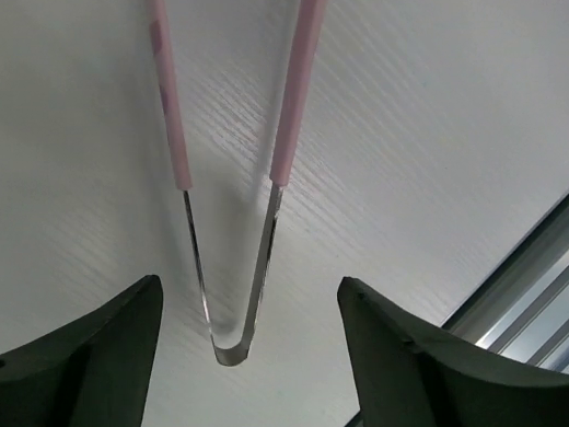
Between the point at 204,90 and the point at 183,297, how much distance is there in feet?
0.307

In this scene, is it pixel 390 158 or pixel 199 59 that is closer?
pixel 199 59

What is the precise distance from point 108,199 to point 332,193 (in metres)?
0.101

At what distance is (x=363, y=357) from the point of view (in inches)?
4.80

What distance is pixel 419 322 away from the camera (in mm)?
104

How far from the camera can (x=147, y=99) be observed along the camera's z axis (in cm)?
17.6

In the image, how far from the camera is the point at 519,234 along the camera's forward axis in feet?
0.781

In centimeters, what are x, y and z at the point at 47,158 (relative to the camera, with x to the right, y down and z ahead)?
(-9.8, -2.3, 17.1)

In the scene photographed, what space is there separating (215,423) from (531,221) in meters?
0.201

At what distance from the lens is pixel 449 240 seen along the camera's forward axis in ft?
0.745

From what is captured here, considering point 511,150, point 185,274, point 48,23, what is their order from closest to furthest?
point 48,23
point 185,274
point 511,150

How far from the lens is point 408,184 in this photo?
214 mm

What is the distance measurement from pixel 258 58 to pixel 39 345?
142mm

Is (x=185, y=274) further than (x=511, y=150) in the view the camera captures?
No

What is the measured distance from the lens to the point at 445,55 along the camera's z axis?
20.5cm

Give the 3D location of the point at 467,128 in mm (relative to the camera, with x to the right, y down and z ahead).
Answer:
(90, -41, 216)

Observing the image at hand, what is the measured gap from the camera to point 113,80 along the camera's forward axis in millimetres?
171

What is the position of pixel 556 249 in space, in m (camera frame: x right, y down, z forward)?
(0.152, 0.020, 0.245)

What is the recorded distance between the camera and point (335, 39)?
7.52 inches

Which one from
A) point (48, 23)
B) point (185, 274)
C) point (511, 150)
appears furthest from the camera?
point (511, 150)

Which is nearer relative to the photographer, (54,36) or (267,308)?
(54,36)

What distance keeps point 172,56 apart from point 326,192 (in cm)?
9.0

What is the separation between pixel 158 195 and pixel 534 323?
22.5 centimetres
